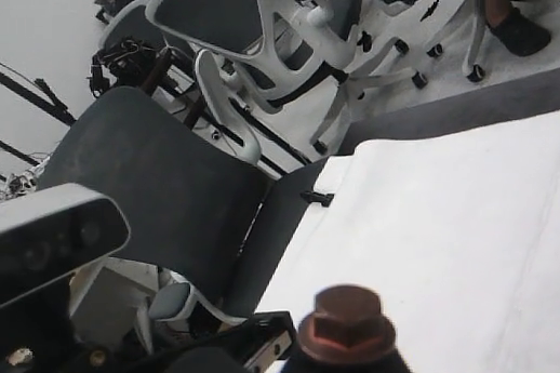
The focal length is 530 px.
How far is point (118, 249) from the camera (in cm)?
19.9
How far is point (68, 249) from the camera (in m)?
0.179
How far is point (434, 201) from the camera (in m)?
0.593
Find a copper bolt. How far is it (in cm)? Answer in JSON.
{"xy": [347, 330], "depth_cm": 10.1}
